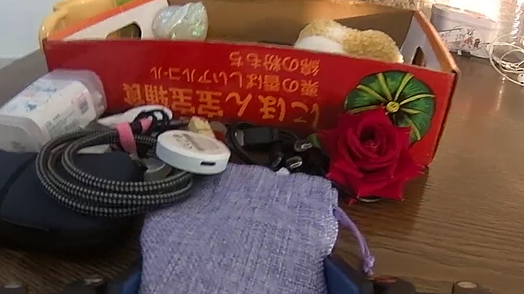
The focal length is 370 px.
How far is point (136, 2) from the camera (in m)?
0.39
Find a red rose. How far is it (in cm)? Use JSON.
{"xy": [368, 153], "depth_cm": 19.2}
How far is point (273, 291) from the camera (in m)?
0.13
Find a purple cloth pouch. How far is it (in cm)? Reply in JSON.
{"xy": [232, 285], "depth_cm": 13.2}
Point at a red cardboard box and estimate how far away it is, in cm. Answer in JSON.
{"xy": [246, 72], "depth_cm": 23.6}
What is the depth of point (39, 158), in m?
0.18
